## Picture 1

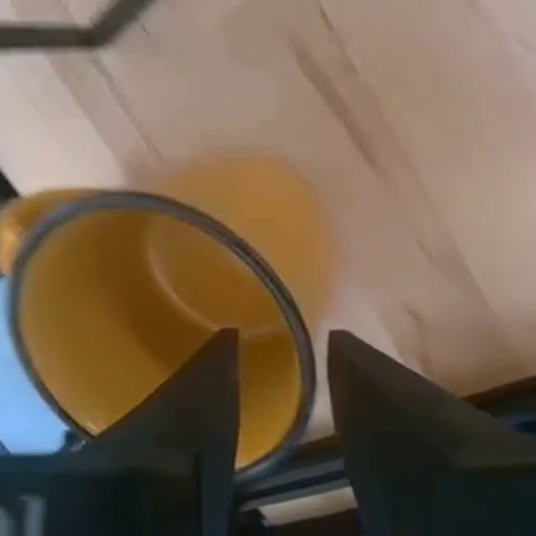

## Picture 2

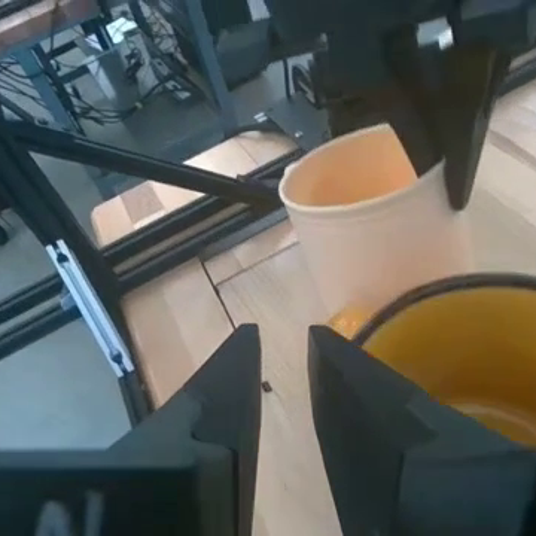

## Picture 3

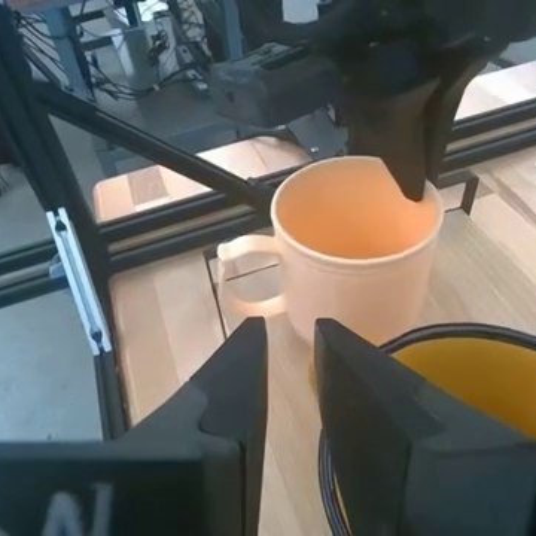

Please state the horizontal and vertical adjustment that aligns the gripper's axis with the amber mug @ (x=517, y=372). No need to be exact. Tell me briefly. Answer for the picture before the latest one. About 108 millimetres to the right and 63 millimetres down.
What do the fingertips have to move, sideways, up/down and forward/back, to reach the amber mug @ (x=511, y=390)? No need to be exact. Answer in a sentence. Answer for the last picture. Head 100 millimetres to the right, 64 millimetres down and 76 millimetres forward.
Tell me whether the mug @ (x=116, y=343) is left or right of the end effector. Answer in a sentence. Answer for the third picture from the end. I'd say left.
